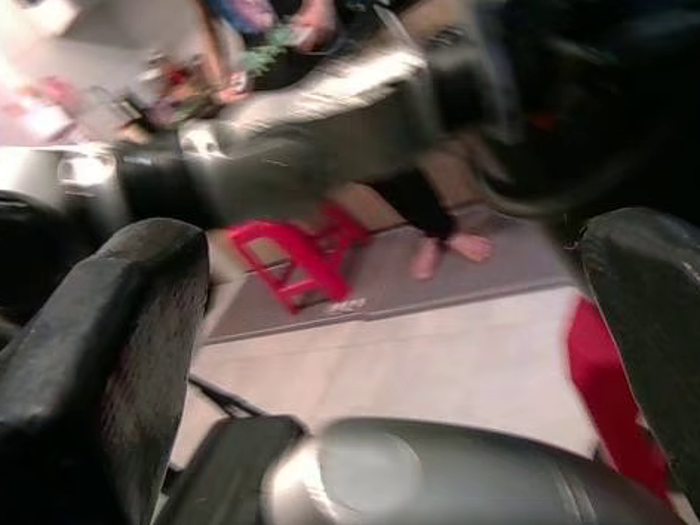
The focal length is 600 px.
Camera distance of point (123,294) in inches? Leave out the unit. 2.8
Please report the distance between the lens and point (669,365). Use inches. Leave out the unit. 3.0
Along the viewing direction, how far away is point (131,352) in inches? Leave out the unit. 2.8
